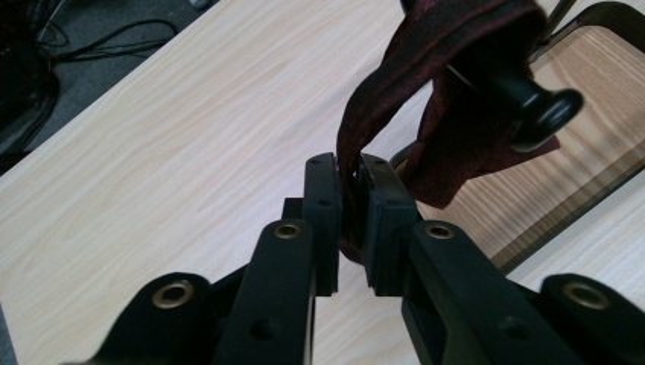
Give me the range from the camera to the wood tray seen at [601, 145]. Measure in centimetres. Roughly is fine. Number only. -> 22
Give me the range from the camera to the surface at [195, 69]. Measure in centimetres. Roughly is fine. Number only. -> 32
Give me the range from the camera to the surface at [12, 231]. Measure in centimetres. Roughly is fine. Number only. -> 32
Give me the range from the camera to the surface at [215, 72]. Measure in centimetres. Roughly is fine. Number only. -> 32
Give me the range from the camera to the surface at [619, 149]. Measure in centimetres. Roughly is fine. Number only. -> 22
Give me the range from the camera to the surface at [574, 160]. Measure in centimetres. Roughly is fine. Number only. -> 22
